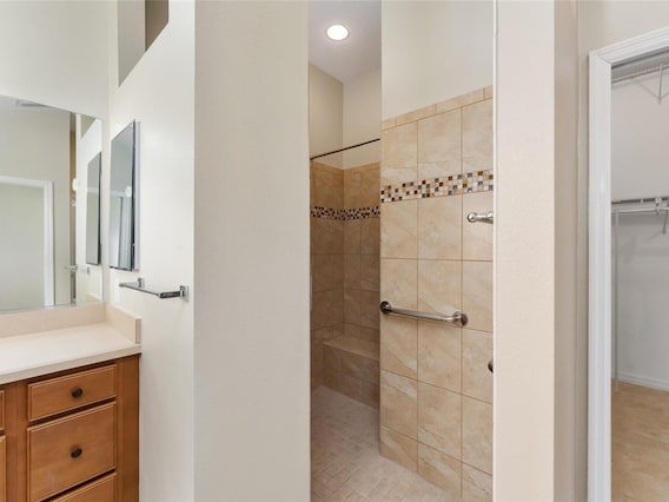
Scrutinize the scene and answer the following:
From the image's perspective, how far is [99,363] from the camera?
4.47ft

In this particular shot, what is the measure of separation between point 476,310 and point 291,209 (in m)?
1.02

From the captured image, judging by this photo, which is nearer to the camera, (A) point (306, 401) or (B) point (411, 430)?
(A) point (306, 401)

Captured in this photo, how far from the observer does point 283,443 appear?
122 cm

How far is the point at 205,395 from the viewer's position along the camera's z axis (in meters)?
1.03

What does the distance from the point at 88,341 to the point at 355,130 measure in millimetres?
2727

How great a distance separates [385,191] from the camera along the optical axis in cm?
191

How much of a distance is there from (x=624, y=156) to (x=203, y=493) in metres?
1.97

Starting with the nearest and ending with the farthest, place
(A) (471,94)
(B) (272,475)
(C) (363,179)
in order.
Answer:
(B) (272,475) < (A) (471,94) < (C) (363,179)

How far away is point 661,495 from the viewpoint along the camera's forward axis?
1.17m

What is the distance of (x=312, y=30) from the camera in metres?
2.52

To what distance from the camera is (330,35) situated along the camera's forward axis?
2.59 meters

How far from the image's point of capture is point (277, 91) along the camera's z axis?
1197mm

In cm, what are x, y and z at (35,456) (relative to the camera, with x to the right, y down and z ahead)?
(-113, 78, 122)

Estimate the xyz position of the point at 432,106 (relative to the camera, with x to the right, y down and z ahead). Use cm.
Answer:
(53, -78, 168)

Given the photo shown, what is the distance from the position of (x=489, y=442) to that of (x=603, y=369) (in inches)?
25.2

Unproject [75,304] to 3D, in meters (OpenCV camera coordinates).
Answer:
(-1.41, 0.29, 1.77)

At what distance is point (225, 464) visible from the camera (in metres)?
1.08

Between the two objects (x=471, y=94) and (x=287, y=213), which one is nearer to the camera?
(x=287, y=213)

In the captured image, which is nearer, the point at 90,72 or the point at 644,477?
the point at 644,477

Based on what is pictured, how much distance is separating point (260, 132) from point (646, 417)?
74.4 inches

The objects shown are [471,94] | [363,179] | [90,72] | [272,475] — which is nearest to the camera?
[272,475]

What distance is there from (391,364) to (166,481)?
121cm
